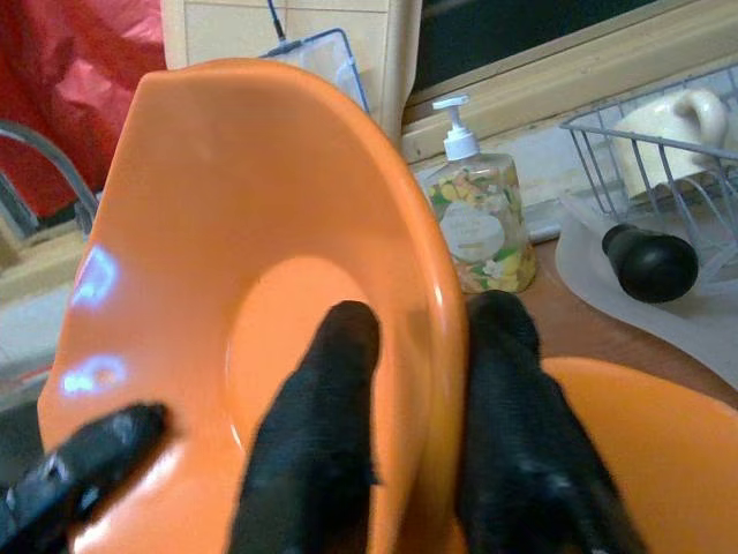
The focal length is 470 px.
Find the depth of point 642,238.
0.305 meters

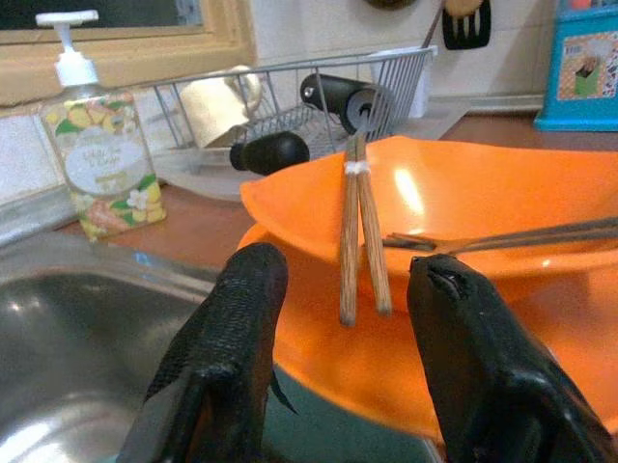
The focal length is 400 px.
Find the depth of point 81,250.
0.326 meters

